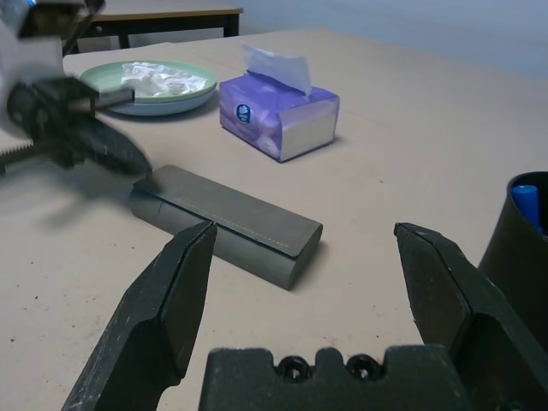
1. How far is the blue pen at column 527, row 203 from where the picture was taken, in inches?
6.0
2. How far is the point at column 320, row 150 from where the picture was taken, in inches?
16.4
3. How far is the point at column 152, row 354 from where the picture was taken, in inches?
3.1
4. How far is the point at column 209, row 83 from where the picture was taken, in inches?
19.3
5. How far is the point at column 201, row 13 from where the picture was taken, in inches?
50.4
